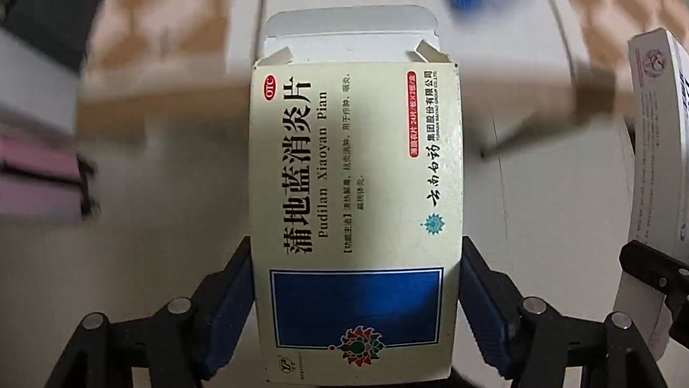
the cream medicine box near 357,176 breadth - 2.8 in
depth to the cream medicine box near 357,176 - 4.0 in
